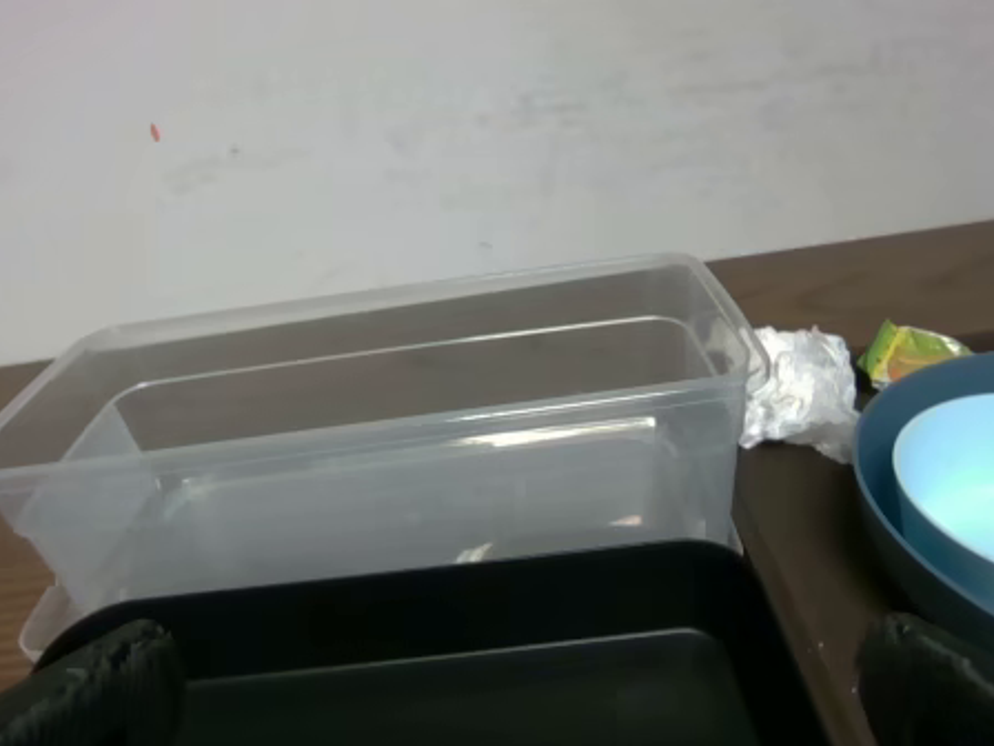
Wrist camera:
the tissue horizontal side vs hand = Right
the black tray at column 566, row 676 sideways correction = Right: 0.8 in
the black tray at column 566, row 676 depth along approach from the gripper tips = 5.3 in
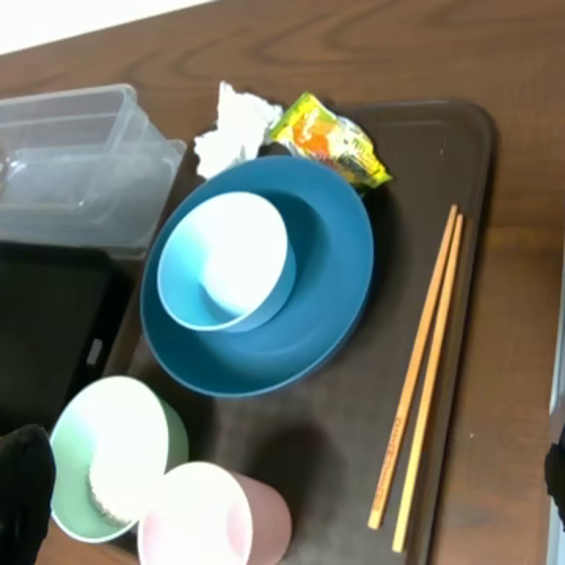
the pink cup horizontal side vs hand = Left
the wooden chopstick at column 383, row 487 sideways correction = Right: 2.3 in
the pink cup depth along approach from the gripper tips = 5.6 in
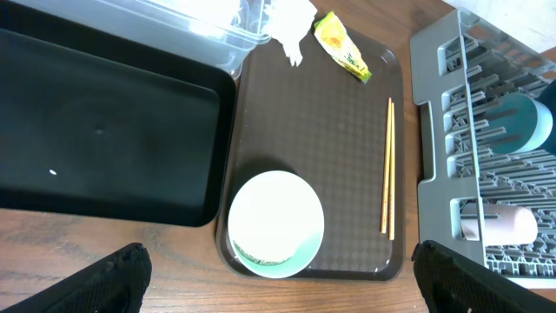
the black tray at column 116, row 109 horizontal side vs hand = Left
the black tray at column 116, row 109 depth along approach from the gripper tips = 9.2 in
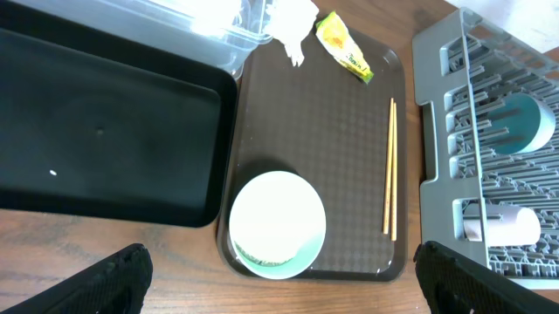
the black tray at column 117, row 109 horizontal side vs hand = Left
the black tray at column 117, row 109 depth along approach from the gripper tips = 9.2 in
